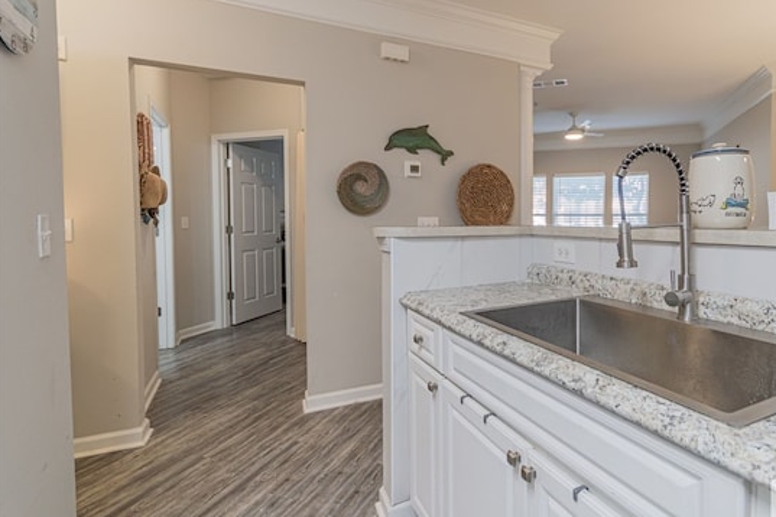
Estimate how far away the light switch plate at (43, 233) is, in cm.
119.0
